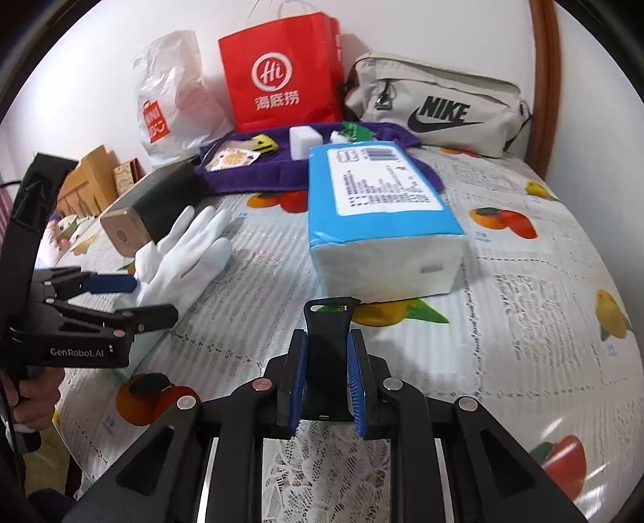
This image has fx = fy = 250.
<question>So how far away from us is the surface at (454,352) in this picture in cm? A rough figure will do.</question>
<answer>13 centimeters</answer>
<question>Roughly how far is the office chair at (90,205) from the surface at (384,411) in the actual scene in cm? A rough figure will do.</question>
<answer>I don't see the office chair anywhere in the frame.</answer>
